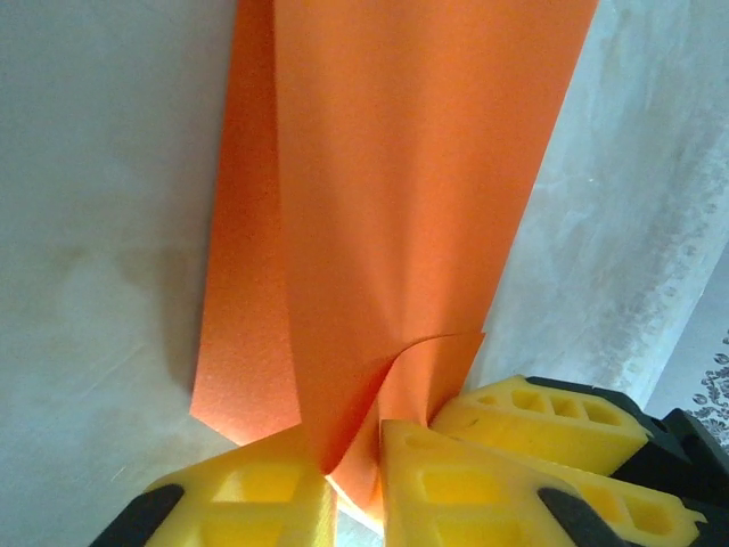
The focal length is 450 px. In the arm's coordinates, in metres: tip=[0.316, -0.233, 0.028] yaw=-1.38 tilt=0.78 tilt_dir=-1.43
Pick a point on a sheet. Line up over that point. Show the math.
Sheet: at (387, 171)
Spot straight below the gripper: (360, 441)
Gap right in the image ≈ 0.019 m
Gap up in the image ≈ 0.051 m
Image right, in the arm's axes = (cos(yaw), sin(yaw)) = (cos(-1.38), sin(-1.38)) = (0.190, -0.982)
Image up, in the arm's axes = (-sin(yaw), cos(yaw)) = (0.982, 0.190)
Move = gap right * image right + gap up * image up = 0.019 * (0.190, -0.982) + 0.051 * (0.982, 0.190) = (0.054, -0.009) m
Target = tip + move = (0.316, -0.233) + (0.054, -0.009) = (0.370, -0.242) m
Distance to move = sqrt(0.054^2 + (-0.009)^2) = 0.055 m
Lined up before the move (within 0.02 m)? 0.055 >= 0.02, so no
